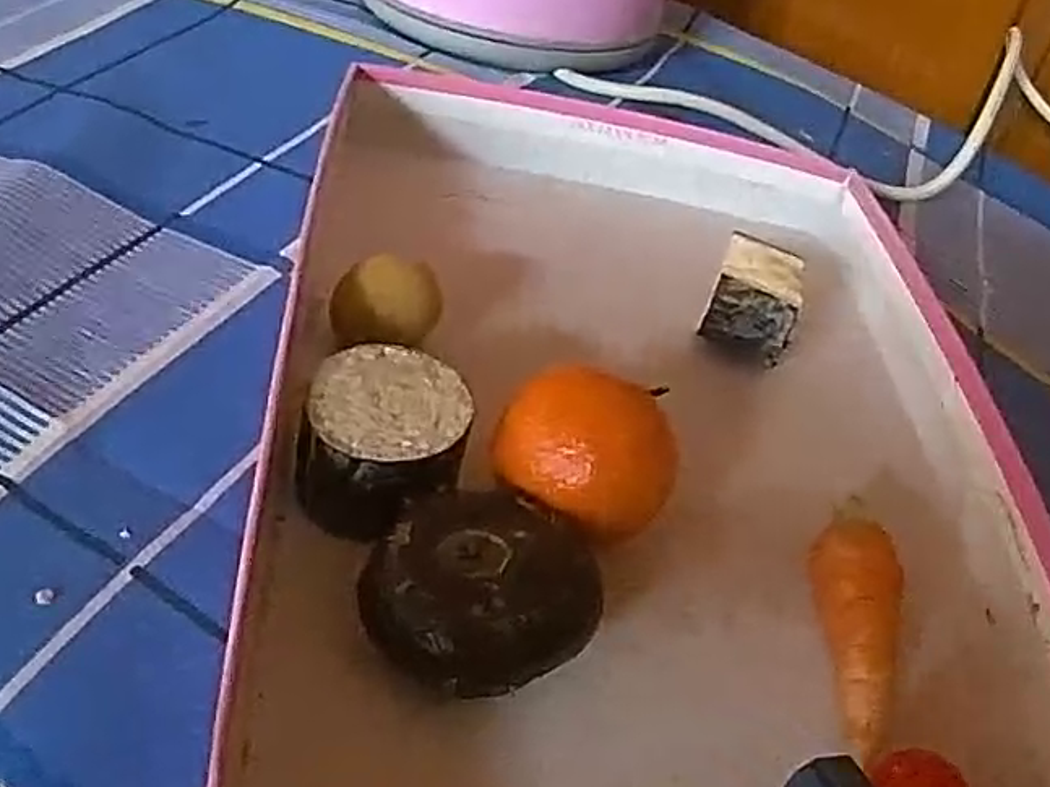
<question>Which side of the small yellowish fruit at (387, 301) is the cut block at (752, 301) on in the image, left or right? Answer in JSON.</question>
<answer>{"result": "right"}</answer>
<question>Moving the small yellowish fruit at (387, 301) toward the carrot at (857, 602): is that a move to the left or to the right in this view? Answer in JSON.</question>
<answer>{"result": "right"}</answer>
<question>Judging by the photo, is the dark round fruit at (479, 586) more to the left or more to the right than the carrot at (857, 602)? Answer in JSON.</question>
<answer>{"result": "left"}</answer>
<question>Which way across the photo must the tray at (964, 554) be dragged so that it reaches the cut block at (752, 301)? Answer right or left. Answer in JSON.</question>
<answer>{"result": "left"}</answer>
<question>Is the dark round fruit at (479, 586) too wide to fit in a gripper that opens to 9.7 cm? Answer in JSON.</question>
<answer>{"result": false}</answer>
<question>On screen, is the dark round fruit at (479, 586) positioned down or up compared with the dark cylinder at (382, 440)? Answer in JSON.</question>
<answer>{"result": "down"}</answer>
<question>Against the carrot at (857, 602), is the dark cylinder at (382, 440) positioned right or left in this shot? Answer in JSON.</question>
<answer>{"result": "left"}</answer>
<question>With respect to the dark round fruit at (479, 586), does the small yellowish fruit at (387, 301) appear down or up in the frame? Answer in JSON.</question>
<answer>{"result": "up"}</answer>
